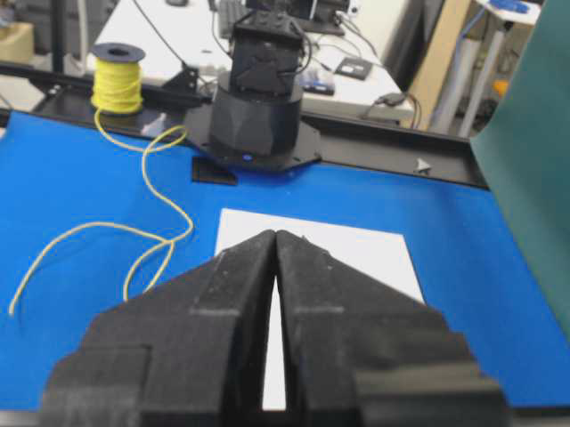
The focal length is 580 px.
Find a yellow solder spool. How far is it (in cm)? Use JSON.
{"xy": [118, 79], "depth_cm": 78.8}
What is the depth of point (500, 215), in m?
0.73
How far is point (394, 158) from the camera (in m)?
0.84
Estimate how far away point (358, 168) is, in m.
0.79
